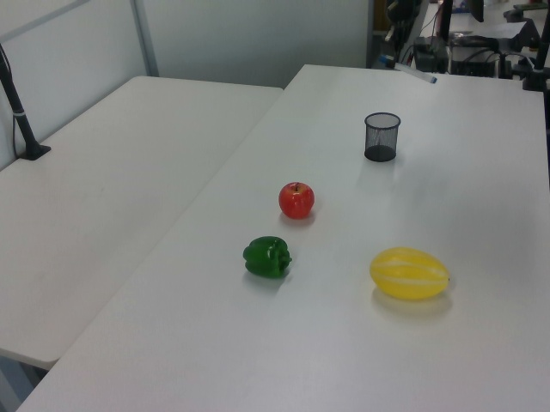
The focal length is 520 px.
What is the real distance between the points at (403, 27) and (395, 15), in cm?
4.2
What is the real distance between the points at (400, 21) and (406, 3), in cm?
3.9
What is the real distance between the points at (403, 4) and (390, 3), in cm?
3.0
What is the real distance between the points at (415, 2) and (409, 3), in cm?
1.3
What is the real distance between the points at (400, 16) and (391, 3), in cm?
3.5
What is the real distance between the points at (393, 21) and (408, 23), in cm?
5.4
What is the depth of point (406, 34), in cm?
117.5
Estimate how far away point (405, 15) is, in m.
1.10
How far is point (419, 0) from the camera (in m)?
1.09
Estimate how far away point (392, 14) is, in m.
1.11
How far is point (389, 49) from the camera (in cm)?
115.0
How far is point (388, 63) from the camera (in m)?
1.21
